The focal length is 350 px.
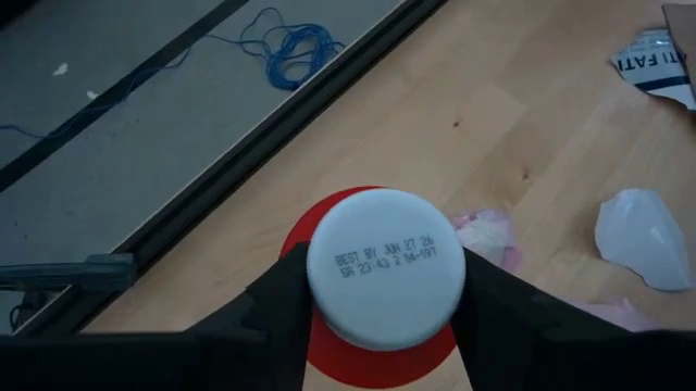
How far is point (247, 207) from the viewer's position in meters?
0.272

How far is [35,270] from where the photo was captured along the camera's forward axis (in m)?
0.213

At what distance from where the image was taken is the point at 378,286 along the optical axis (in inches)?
3.15

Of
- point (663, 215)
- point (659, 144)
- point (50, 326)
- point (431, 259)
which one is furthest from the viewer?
point (659, 144)

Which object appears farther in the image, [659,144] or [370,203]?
[659,144]

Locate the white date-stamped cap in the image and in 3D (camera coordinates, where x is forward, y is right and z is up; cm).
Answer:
(385, 269), at (8.1, 0.8, -1.6)

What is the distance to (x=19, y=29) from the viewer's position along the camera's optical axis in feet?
4.394

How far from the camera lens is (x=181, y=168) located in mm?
1187

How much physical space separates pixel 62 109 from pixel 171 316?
4.601 ft

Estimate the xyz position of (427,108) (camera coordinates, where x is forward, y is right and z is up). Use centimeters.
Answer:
(30.4, 6.7, 7.8)

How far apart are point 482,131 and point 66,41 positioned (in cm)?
167.2

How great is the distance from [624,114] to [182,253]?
38.9 cm

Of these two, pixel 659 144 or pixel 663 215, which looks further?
pixel 659 144

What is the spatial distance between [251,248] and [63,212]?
3.986 feet

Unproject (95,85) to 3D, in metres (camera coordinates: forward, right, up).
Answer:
(1.277, -0.936, 0.416)

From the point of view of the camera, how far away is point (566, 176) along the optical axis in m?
0.289

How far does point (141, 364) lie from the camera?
35 mm

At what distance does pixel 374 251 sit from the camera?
8.2 centimetres
